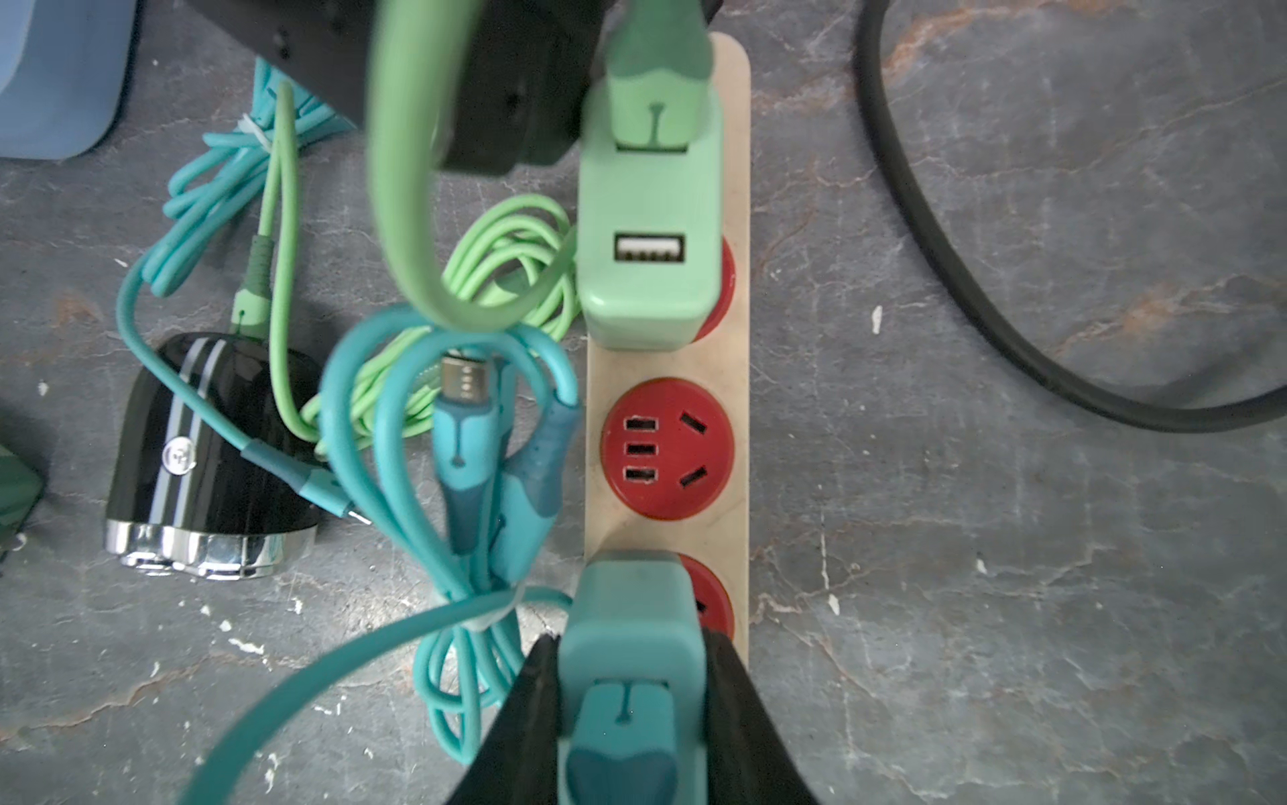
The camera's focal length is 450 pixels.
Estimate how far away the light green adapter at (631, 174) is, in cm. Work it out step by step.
Physical span ≈ 2.5 cm
Edge pixels: (580, 174), (722, 175)
Apparent span = √((722 − 580)² + (175 − 174)²) = 142 px
Distance = focal length × physical span ÷ apparent span = 450 × 2.5 ÷ 142 = 7.9 cm
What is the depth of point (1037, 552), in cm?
14.6
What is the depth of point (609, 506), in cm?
11.5
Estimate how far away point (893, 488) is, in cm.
15.0
